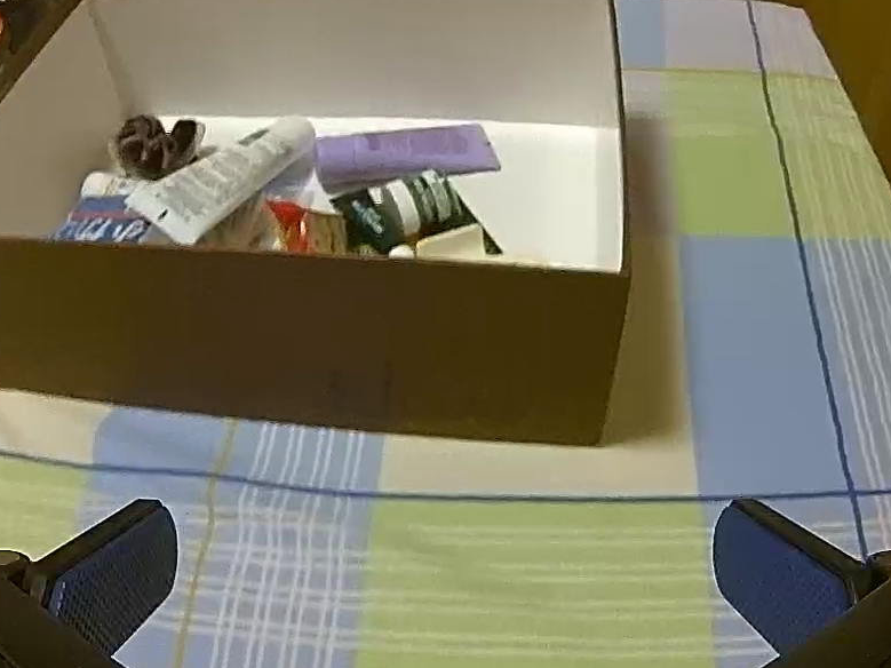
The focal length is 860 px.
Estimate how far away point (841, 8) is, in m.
0.676
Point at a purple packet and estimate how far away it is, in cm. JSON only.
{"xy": [455, 146], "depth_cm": 52.0}
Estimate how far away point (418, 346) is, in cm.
34.5
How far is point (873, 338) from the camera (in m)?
0.418
